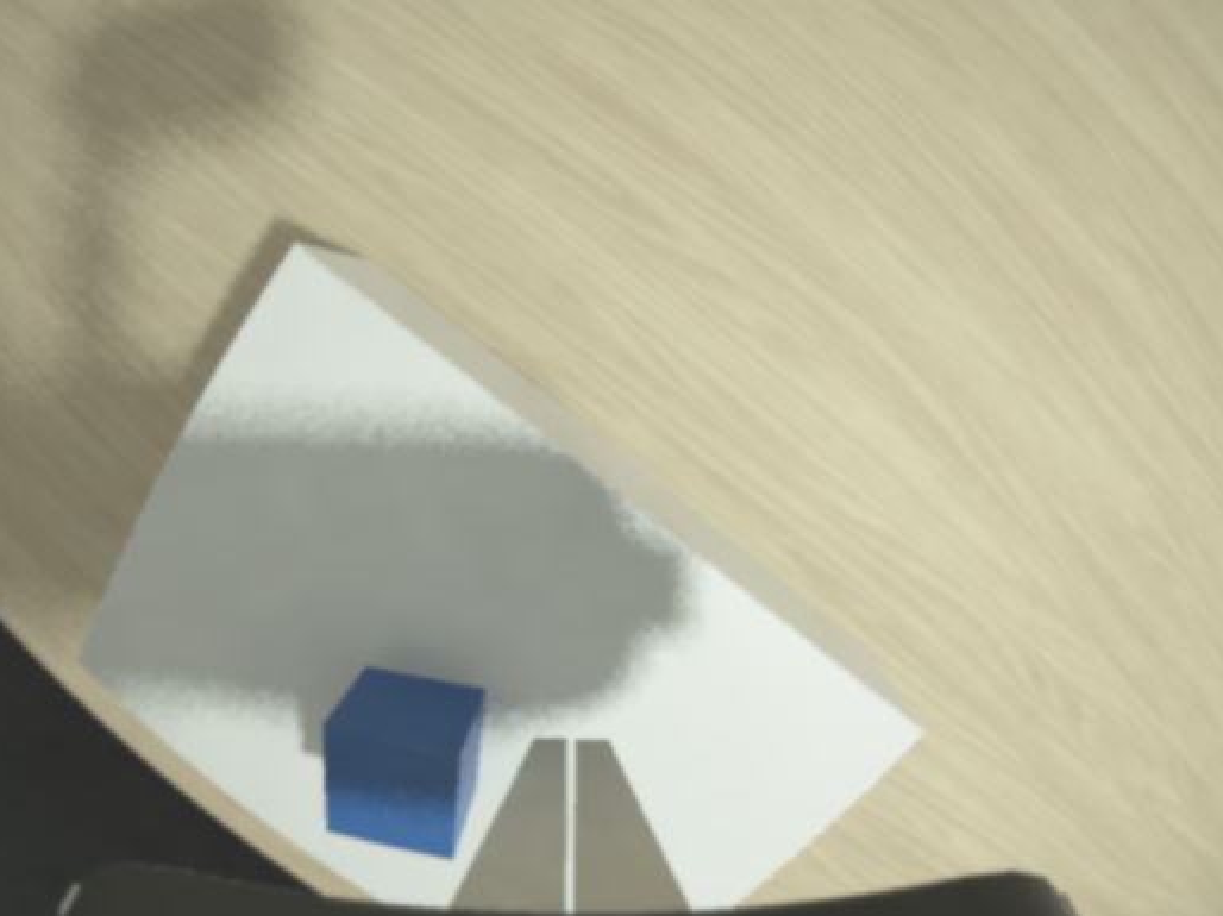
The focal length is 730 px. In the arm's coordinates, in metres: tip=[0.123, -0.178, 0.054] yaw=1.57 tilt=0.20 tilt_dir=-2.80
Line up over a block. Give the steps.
Block: at (403, 762)
Where the gripper would land: (589, 609)
Error right in the image ≈ -0.042 m
Error up in the image ≈ -0.028 m
Image right, in the arm's axes = (cos(yaw), sin(yaw)) = (cos(1.57), sin(1.57)) = (0.001, 1.000)
Image up, in the arm's axes = (-sin(yaw), cos(yaw)) = (-1.000, 0.001)
Move = error right × image right + error up × image up = -0.042 × (0.001, 1.000) + (-0.028) × (-1.000, 0.001) = (0.028, -0.042) m
Target = tip + move = (0.123, -0.178) + (0.028, -0.042) = (0.151, -0.220) m
Length of the move = √(0.028² + (-0.042)²) = 0.050 m
Lined up to begin with (within 0.02 m)? 0.050 ≥ 0.02, so no
